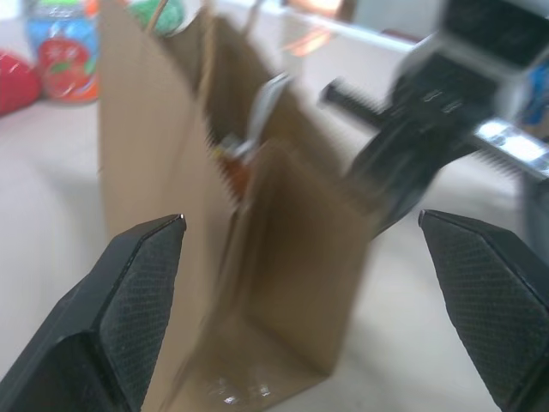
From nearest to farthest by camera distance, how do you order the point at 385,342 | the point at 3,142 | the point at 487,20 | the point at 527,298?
the point at 527,298 → the point at 487,20 → the point at 385,342 → the point at 3,142

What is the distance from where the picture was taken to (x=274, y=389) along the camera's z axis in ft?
0.57

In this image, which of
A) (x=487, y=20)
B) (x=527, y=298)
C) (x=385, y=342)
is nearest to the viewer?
(x=527, y=298)

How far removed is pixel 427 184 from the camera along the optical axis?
5.99 inches

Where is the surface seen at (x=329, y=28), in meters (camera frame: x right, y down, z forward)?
(0.117, -0.377, 0.716)

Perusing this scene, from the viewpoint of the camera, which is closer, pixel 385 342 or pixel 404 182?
pixel 404 182

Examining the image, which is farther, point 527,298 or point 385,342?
point 385,342

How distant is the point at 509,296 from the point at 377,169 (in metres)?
0.09

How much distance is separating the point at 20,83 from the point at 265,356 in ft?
1.11

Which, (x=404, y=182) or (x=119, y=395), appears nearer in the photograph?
(x=119, y=395)

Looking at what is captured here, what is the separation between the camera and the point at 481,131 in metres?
0.15

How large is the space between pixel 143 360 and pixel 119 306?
1.6 cm

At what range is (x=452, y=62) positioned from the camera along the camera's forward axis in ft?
0.49

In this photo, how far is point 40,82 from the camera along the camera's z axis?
336 millimetres

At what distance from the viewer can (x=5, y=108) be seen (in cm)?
31.8

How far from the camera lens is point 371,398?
0.571 feet

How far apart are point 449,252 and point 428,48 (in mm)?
112

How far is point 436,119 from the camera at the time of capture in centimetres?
14.8

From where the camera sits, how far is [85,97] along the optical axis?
350mm

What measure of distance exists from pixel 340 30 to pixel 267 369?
72.4 centimetres

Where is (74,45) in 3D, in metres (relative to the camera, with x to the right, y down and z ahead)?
(-0.194, -0.154, 0.322)

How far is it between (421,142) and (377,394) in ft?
0.43

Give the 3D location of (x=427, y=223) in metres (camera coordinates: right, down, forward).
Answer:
(0.044, 0.005, 0.097)
